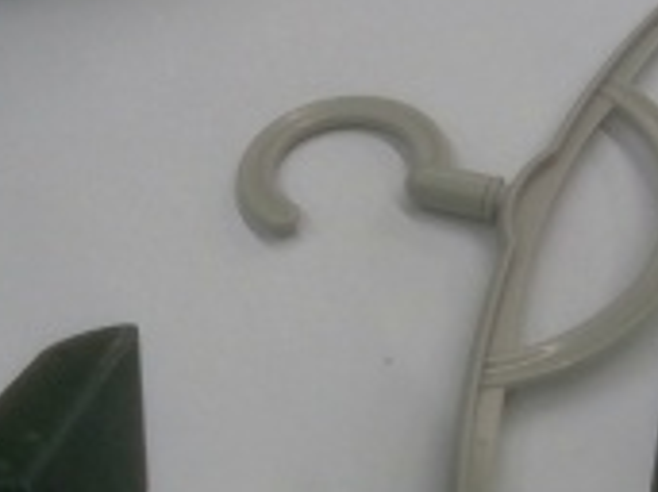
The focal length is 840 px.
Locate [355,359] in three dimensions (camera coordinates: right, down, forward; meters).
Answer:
(0.007, 0.030, 0.218)

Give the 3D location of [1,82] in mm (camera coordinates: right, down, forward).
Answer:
(-118, -58, 307)

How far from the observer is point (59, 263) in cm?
24.9

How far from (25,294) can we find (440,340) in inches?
4.74

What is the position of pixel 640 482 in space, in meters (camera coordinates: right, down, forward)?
(0.072, 0.055, 0.190)

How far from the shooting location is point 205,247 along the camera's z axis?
0.814 ft

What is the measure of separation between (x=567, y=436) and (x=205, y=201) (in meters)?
0.128

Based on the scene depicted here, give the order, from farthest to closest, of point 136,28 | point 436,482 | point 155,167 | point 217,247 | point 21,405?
point 136,28 → point 155,167 → point 217,247 → point 436,482 → point 21,405

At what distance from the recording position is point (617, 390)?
20.5 cm

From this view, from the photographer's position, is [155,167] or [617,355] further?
[155,167]

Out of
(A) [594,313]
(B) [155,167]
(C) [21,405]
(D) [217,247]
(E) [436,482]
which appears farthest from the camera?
(B) [155,167]

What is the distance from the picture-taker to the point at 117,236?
0.254m

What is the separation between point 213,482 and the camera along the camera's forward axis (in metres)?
0.199

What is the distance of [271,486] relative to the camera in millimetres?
197

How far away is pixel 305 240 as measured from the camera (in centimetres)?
24.7

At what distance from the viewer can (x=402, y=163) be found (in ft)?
0.867

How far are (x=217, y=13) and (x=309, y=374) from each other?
165 millimetres

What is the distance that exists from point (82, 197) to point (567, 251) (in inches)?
5.85

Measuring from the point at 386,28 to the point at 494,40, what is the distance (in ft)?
0.127

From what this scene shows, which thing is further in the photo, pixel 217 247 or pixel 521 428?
pixel 217 247

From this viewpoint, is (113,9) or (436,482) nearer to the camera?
(436,482)

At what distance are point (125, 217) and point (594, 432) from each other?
0.492 ft

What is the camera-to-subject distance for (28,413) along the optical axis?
0.258 ft
